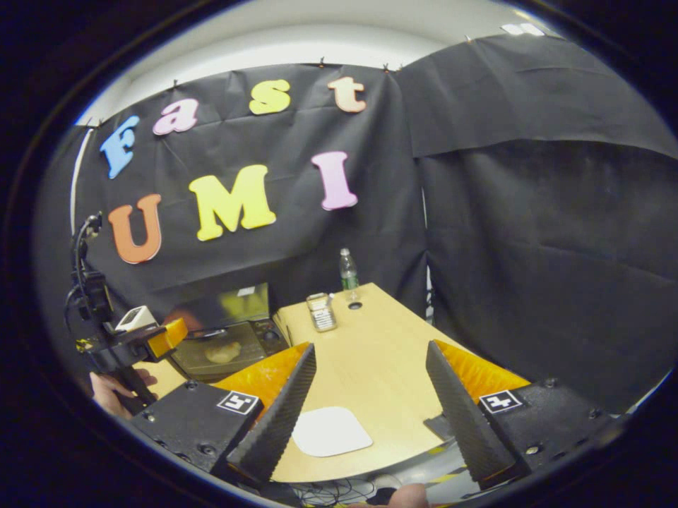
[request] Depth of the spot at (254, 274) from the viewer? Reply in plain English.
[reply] 0.916 m.
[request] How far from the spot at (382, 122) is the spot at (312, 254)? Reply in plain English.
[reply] Just about 0.886 m.
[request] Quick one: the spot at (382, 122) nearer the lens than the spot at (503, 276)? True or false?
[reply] False
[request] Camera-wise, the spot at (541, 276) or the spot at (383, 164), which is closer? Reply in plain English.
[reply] The spot at (541, 276) is closer.
